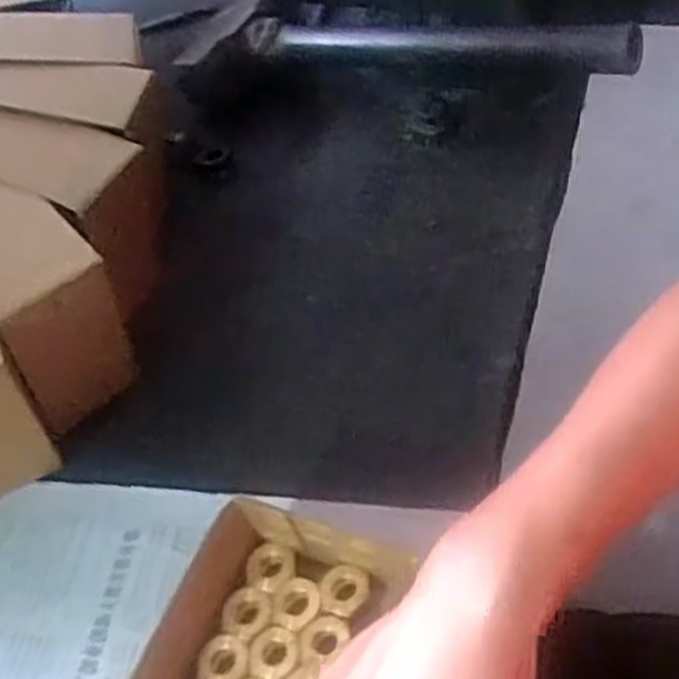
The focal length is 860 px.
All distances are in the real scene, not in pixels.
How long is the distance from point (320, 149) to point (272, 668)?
0.347m

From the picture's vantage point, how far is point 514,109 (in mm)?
577

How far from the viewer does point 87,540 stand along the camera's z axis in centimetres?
45.7

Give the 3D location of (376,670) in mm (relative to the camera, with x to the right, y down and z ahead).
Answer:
(14, 111, 301)

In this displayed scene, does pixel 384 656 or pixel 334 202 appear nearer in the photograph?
pixel 384 656

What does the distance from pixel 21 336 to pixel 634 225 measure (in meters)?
1.301

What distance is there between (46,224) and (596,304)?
1.307 meters

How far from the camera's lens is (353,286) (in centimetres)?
53.8

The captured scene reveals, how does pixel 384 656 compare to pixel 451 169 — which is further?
pixel 451 169

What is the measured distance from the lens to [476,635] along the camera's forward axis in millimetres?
285

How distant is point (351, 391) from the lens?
49.5cm

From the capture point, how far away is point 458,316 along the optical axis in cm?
50.9

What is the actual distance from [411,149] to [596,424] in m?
0.315

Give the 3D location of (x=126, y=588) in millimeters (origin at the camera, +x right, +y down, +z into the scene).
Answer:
(-100, 118, 440)

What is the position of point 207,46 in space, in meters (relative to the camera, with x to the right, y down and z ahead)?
(-0.093, -0.214, 0.625)

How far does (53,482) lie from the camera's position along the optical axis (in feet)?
1.575

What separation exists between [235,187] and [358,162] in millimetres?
85

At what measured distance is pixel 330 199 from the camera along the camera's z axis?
1.901ft

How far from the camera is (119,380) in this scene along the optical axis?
1.637ft
